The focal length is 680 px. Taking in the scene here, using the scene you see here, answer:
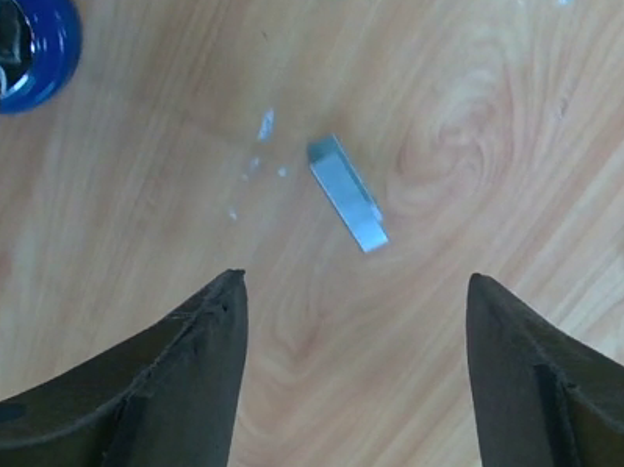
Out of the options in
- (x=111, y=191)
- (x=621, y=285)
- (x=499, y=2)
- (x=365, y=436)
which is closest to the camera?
(x=499, y=2)

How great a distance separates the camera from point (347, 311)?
7.89 inches

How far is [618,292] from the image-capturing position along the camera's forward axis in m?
0.20

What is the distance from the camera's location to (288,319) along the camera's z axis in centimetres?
20.1

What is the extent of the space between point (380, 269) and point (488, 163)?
0.141ft

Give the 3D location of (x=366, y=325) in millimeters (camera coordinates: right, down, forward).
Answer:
(17, 28, 203)

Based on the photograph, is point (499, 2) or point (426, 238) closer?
point (499, 2)

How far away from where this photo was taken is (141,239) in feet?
0.61

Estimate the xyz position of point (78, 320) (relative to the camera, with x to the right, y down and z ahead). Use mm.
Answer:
(-66, 25, 198)

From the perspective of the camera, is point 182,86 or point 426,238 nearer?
point 182,86

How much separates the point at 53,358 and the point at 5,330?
0.02 meters

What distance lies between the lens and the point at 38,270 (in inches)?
7.46

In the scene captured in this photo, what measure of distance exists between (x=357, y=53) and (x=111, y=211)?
0.08 m

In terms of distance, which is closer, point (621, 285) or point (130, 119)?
point (130, 119)

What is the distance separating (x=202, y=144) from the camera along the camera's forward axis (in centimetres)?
17.2

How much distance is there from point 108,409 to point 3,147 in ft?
0.38

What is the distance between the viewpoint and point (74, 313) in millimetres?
197

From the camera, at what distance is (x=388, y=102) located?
168 millimetres

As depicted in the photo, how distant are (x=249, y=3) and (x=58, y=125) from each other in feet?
0.18

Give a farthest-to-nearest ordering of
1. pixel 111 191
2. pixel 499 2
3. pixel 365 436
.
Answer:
pixel 365 436
pixel 111 191
pixel 499 2

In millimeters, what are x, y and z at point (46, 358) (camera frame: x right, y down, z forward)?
(-77, 36, 205)

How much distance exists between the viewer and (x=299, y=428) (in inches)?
8.79

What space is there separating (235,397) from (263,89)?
73 millimetres
